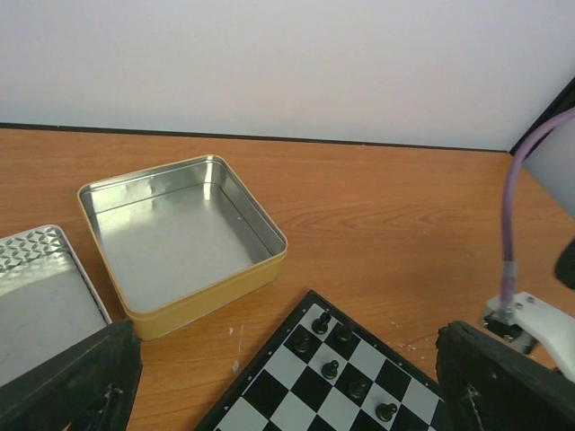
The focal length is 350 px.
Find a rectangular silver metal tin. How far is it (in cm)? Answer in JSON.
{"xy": [178, 228], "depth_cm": 44.9}
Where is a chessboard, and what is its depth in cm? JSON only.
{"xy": [290, 379], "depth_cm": 6.4}
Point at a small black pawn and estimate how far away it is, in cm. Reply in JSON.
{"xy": [320, 323], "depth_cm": 36.9}
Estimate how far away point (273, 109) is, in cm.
62.0
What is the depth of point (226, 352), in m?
0.359
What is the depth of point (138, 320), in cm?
31.6
